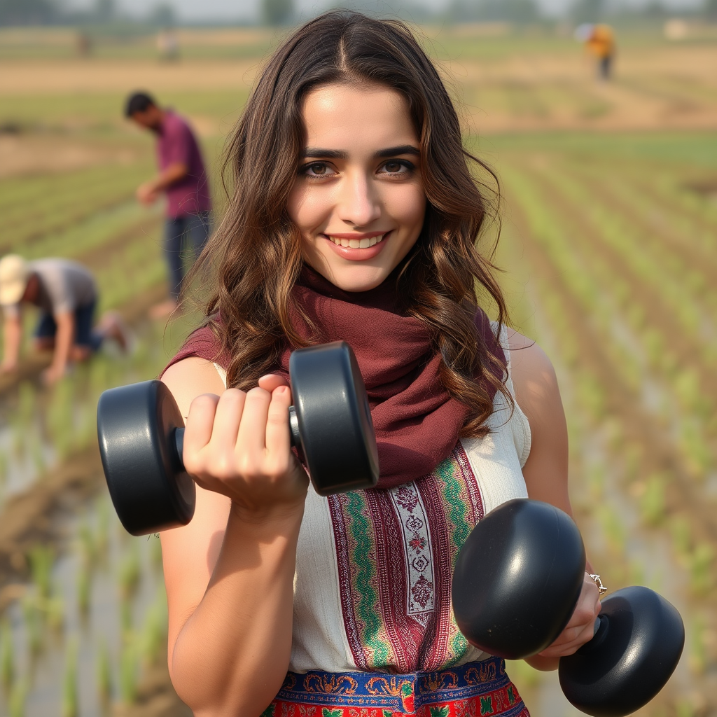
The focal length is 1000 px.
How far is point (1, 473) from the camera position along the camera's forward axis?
18.1 feet

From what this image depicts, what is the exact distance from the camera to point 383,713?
1505mm

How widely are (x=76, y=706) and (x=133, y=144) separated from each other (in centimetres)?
2358

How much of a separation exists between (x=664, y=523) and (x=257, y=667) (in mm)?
3989

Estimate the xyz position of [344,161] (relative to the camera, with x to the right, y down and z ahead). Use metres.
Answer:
(-0.02, -0.30, 1.54)

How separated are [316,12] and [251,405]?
0.92 meters

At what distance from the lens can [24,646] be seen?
3.98m

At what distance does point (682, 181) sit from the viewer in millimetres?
16875

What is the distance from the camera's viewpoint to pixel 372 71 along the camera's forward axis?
5.13ft

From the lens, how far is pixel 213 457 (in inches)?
49.4

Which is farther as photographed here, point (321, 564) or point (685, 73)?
point (685, 73)

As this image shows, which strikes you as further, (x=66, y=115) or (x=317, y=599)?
(x=66, y=115)

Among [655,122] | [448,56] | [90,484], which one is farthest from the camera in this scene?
[655,122]

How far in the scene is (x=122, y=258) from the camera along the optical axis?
11.7m

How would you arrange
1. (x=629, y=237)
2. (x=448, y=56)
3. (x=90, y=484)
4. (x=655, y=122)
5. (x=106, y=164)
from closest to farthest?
(x=448, y=56) → (x=90, y=484) → (x=629, y=237) → (x=106, y=164) → (x=655, y=122)

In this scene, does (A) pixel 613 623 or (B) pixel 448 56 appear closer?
(A) pixel 613 623

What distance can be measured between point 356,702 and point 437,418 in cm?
45

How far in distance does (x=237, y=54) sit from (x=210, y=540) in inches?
2637

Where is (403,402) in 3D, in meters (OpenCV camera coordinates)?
(0.07, 0.07, 1.64)

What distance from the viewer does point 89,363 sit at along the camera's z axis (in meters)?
7.63

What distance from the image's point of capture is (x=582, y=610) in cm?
154

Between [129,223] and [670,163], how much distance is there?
1084 centimetres

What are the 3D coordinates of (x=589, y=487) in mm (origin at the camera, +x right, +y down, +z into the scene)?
(1254, 702, 5457)
